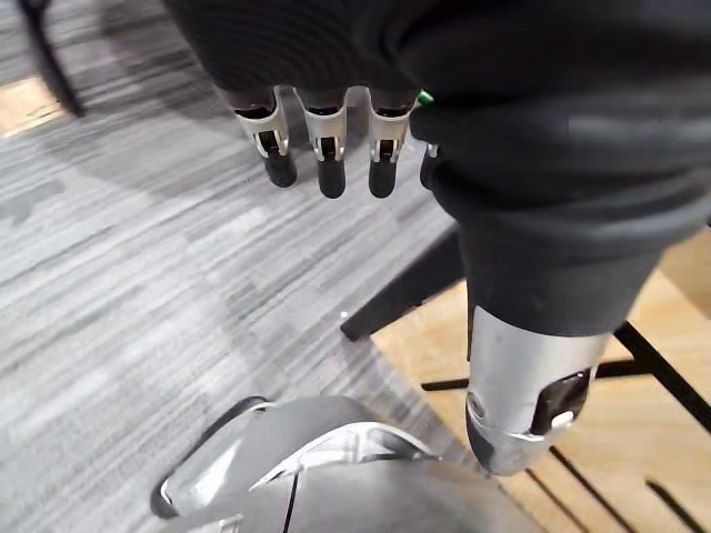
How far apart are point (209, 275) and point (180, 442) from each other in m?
0.271

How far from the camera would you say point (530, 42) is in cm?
4.2

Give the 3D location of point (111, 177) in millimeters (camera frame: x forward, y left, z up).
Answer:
(619, 465, 184)

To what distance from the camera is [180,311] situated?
1.883 ft

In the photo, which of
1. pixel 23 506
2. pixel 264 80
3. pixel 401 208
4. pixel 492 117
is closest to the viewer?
pixel 492 117

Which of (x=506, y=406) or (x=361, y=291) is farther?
(x=361, y=291)

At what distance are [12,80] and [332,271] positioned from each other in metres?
0.718

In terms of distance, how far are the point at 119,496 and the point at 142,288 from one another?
31.0 centimetres

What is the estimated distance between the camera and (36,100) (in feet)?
2.067

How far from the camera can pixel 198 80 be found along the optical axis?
73.9cm

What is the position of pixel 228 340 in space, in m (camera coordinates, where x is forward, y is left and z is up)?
(0.577, 0.234, -0.109)

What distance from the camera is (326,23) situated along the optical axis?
59 mm

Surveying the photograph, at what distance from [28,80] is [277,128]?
0.863 m

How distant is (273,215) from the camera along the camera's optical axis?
0.678 m

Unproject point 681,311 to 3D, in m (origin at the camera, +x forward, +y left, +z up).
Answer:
(0.203, -0.193, -0.021)

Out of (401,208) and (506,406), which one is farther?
(401,208)

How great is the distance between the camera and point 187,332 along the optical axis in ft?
1.856

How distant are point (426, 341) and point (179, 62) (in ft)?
2.615

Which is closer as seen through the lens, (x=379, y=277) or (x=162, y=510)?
(x=162, y=510)

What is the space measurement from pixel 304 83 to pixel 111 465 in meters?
0.623

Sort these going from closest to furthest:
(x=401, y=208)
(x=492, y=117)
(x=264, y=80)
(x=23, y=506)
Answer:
(x=492, y=117) < (x=264, y=80) < (x=23, y=506) < (x=401, y=208)

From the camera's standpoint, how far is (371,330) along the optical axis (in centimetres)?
53.3

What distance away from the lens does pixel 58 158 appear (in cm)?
60.7
